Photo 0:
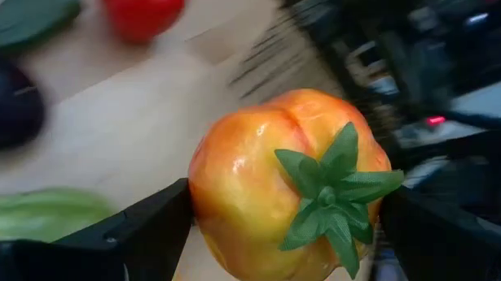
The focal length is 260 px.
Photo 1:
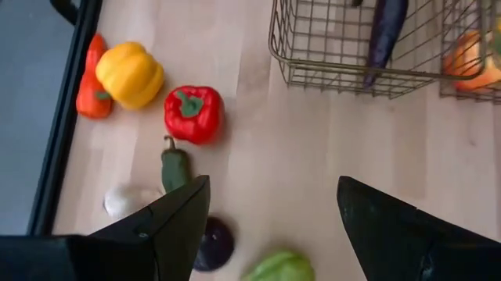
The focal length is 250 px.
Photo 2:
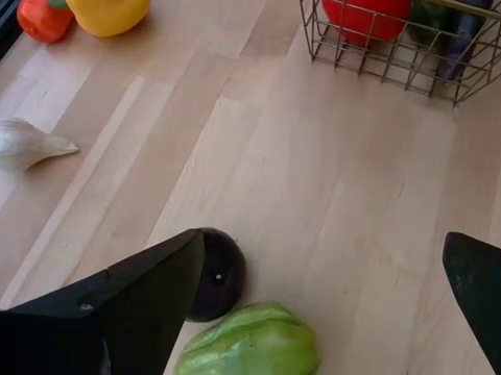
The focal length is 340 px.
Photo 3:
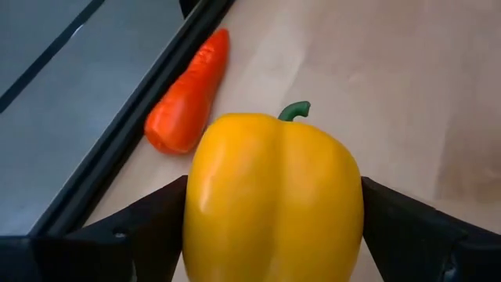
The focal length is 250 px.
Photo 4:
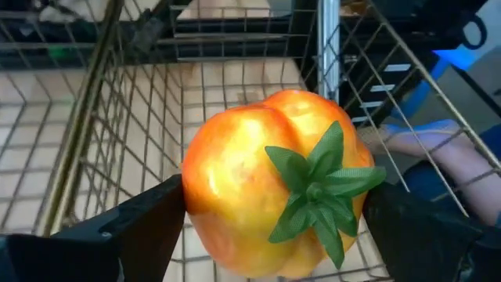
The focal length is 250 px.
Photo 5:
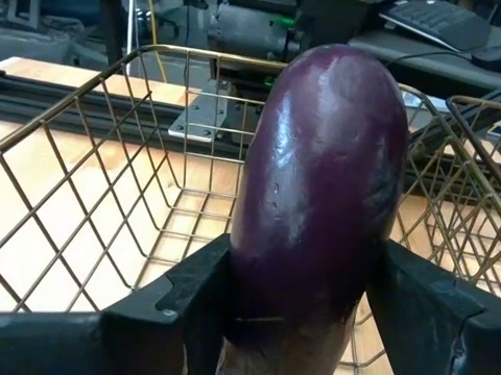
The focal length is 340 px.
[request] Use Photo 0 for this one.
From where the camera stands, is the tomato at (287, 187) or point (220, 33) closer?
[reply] the tomato at (287, 187)
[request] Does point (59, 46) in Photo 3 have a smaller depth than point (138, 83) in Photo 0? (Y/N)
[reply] N
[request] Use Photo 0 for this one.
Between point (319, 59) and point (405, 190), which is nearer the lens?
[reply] point (405, 190)
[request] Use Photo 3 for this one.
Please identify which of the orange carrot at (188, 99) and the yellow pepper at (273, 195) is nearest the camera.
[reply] the yellow pepper
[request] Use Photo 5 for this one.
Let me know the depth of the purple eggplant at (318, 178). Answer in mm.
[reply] about 68 mm
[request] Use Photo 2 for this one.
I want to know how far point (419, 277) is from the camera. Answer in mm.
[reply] about 267 mm
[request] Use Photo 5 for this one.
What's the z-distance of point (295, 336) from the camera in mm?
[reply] about 78 mm
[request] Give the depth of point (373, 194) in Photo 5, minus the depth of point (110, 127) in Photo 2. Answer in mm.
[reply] -273 mm
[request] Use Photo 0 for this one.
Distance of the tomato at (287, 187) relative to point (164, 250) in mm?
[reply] about 44 mm
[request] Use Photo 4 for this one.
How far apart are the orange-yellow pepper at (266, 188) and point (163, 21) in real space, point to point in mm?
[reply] about 274 mm
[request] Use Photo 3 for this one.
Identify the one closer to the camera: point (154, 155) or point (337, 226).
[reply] point (337, 226)
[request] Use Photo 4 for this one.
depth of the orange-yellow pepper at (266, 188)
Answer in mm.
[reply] about 82 mm
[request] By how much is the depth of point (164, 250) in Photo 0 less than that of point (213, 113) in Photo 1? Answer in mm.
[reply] 214 mm
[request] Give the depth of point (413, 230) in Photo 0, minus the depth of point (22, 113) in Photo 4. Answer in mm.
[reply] -194 mm
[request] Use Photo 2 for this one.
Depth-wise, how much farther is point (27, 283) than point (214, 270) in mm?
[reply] about 61 mm
